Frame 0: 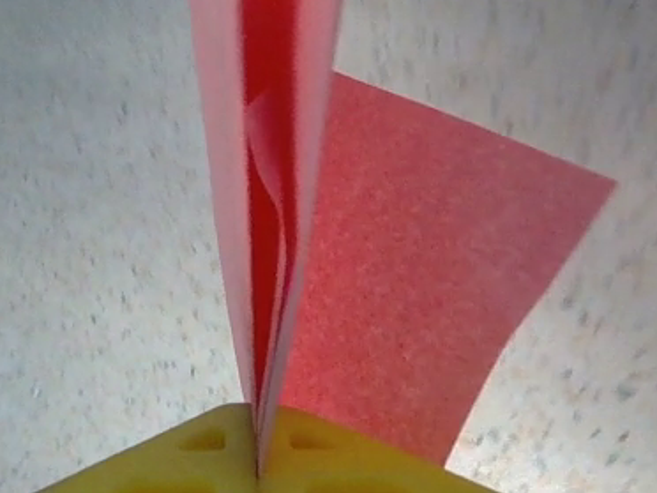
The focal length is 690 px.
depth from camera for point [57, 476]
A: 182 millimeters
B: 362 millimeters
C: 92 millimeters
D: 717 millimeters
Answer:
B
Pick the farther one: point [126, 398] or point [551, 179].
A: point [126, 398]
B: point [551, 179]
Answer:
A
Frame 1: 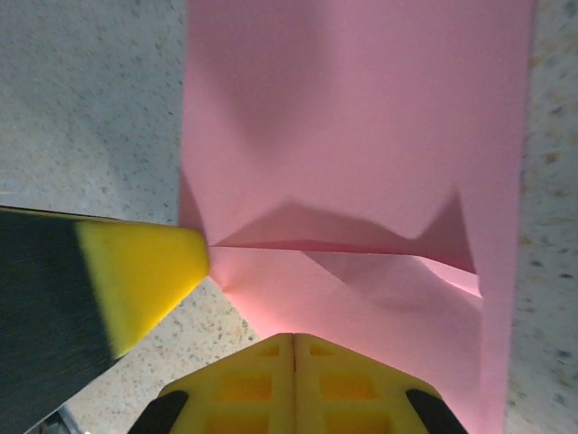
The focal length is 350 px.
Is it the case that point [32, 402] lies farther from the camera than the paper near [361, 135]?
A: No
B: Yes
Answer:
A
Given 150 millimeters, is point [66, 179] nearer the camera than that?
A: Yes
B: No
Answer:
B
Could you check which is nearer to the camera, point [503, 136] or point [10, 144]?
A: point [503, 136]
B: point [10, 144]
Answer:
A
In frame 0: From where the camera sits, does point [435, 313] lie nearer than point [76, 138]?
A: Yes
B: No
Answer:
A
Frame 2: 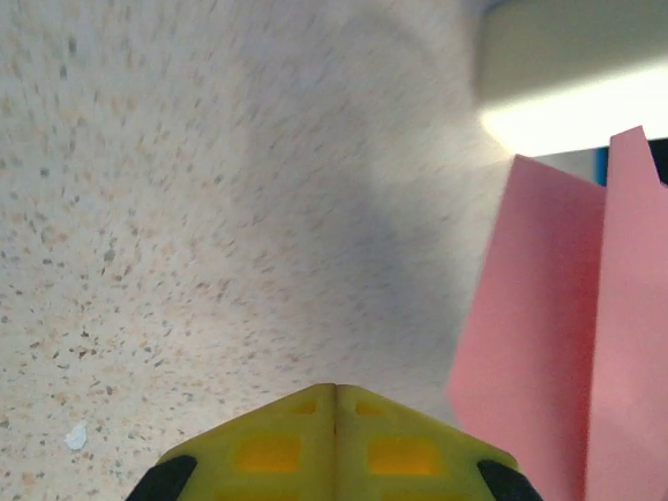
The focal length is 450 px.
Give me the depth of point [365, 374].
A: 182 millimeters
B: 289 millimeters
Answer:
B
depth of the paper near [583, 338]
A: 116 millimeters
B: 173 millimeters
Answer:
B
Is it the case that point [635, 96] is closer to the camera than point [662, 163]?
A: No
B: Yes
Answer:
B
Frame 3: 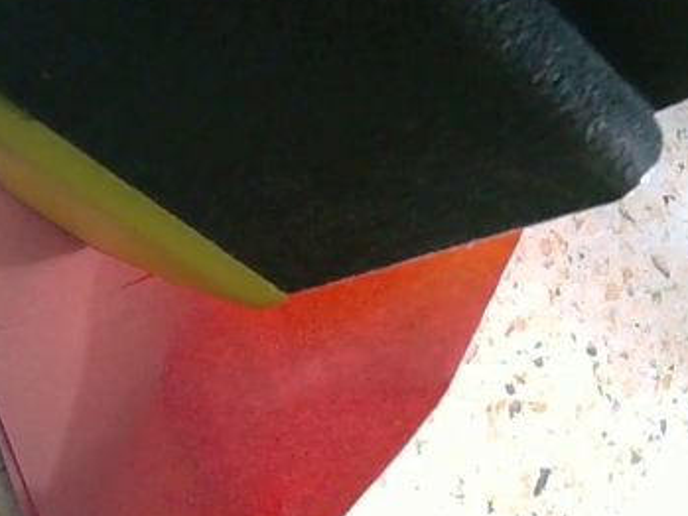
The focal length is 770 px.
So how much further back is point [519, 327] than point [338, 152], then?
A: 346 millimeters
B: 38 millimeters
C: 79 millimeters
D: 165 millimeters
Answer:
C
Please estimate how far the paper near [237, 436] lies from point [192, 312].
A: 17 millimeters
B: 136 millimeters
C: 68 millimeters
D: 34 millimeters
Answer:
A
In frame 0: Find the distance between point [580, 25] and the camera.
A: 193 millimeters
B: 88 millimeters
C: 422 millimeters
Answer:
A
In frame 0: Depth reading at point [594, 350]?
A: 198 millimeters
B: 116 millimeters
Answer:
A
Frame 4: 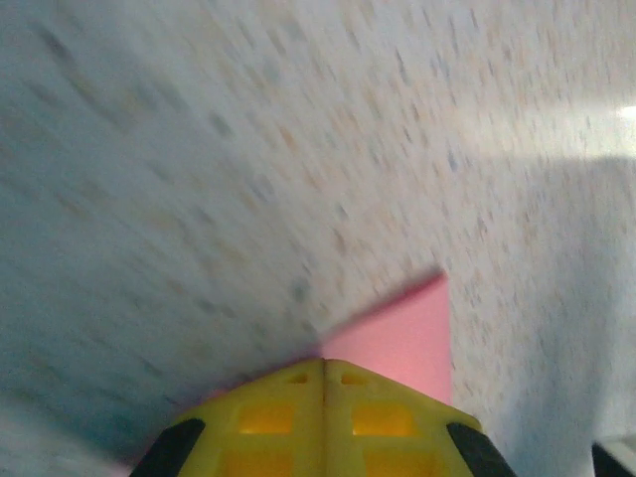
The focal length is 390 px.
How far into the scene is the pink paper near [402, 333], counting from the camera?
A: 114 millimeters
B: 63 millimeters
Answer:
A
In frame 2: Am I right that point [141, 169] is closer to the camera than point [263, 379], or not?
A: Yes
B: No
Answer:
A
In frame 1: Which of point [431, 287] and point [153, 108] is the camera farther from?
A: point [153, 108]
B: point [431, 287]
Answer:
A
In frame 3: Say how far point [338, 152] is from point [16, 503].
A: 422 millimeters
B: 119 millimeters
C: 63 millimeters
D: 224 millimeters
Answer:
C
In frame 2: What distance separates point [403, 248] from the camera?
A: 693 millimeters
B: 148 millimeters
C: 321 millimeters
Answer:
C
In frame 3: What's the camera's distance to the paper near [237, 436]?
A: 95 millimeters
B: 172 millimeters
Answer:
A
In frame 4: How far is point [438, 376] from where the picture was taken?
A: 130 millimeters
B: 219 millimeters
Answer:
A
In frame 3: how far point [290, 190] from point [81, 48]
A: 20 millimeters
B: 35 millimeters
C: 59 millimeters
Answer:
A
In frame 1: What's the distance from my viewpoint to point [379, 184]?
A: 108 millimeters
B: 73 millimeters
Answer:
A
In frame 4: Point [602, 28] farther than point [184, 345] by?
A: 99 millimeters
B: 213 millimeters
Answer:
A
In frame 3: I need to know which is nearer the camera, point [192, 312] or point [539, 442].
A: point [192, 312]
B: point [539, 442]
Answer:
A
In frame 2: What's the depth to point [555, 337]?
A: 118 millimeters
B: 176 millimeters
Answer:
B
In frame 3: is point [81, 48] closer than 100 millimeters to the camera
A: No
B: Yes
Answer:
B
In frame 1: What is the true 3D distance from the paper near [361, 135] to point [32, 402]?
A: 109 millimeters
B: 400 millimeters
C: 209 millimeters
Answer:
A
